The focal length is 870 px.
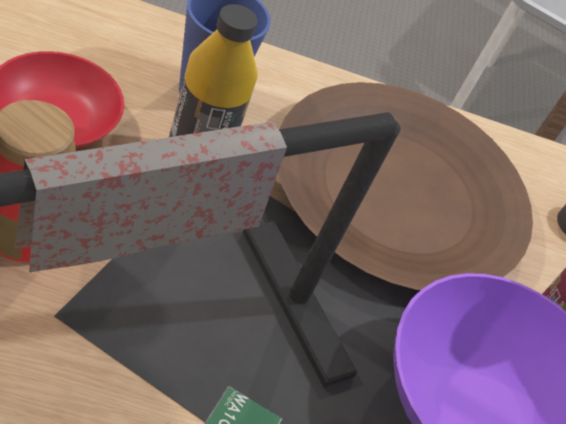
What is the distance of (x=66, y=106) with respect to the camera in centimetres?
80.8

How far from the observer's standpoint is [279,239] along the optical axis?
767 mm

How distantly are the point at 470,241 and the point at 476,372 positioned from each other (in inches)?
5.68

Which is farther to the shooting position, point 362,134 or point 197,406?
point 197,406

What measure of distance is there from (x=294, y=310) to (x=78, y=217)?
0.903ft

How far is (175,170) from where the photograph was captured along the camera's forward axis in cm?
49.7

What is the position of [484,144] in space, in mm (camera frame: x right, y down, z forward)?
(211, -71, 916)

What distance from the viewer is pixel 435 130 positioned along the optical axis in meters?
0.921

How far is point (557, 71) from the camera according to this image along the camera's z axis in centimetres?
271.3

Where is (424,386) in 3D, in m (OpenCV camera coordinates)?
(0.117, 0.144, 0.719)

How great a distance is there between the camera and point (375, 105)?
91.5 centimetres

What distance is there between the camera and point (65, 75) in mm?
819

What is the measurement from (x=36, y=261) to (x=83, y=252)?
0.027 metres

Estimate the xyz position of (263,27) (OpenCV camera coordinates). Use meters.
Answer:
(-0.019, -0.173, 0.819)

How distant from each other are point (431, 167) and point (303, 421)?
332 millimetres

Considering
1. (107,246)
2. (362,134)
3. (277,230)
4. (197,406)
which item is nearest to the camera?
(107,246)

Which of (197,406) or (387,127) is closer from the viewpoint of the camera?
(387,127)

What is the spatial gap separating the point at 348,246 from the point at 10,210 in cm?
29.6

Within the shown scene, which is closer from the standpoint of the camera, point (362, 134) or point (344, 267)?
point (362, 134)

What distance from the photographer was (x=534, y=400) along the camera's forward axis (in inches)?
29.10

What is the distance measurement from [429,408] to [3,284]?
35.2 cm

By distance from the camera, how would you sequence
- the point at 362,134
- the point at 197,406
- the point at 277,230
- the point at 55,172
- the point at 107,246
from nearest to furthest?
the point at 55,172 < the point at 107,246 < the point at 362,134 < the point at 197,406 < the point at 277,230

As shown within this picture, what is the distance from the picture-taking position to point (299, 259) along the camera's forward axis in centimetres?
77.5
